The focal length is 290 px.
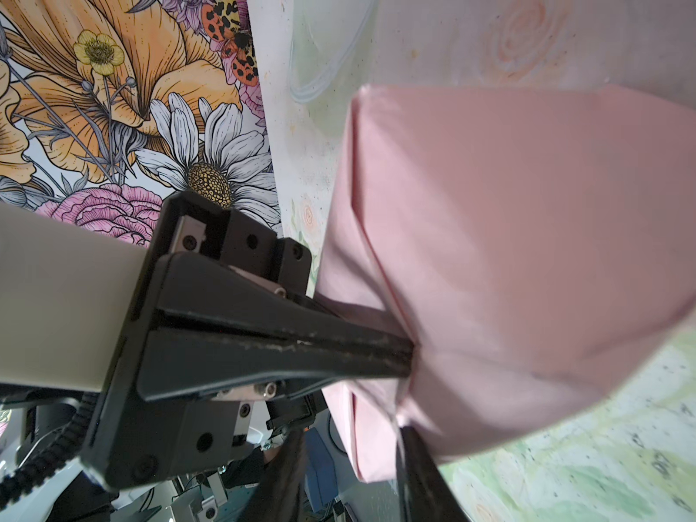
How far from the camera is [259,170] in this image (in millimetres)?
682

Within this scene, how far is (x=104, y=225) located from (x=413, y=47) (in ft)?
2.06

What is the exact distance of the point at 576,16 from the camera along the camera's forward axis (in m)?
0.14

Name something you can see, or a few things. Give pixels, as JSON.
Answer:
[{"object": "paper", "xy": [530, 234]}]

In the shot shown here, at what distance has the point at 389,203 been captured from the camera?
0.231ft

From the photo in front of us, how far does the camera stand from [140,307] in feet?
0.36

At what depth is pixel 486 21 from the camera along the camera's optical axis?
176 millimetres

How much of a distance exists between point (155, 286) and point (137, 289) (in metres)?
0.02

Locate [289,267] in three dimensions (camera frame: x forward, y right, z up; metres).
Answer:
(0.147, -0.029, -0.004)

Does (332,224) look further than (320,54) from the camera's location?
No

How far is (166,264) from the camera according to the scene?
0.10 metres

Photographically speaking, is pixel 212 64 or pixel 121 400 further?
pixel 212 64

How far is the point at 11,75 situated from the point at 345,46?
55.2cm

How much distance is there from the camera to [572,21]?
0.14m

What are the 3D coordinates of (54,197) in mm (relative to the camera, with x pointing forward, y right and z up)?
(531, -519, 106)

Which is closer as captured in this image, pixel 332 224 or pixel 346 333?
pixel 346 333

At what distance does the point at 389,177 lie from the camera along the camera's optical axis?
0.07 m

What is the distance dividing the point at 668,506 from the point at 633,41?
0.681 ft
